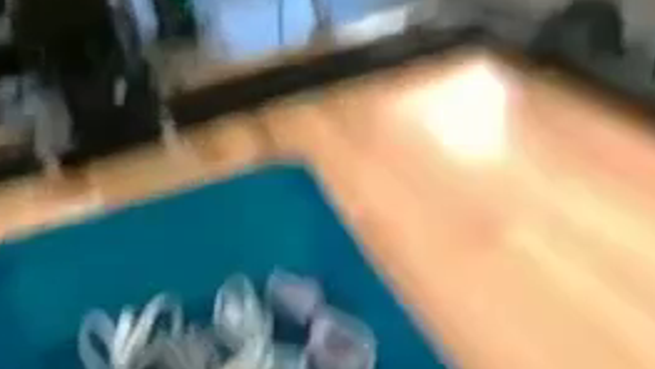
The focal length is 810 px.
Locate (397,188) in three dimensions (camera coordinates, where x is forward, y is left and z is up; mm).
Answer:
(560, -47, -4)

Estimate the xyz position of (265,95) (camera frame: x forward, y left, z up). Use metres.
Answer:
(0.762, 0.059, 0.080)

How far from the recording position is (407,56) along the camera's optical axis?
0.79m

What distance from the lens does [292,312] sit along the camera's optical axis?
428 millimetres

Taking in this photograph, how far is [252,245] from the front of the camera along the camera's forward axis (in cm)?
45.6

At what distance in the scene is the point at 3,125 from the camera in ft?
2.73

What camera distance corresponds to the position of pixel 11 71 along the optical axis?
1.00m

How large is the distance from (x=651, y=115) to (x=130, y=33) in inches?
17.33

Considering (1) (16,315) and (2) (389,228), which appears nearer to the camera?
(1) (16,315)

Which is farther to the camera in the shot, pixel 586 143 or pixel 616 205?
pixel 586 143

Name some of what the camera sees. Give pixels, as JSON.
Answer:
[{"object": "cables", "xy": [342, 347]}]

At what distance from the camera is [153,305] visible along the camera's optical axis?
43.6 centimetres

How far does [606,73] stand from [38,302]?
445 millimetres

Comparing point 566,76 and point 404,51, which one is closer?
point 566,76

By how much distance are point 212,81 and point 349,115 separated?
178 millimetres

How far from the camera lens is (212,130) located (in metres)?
0.72

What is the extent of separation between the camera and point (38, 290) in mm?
427

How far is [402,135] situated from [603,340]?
288 millimetres
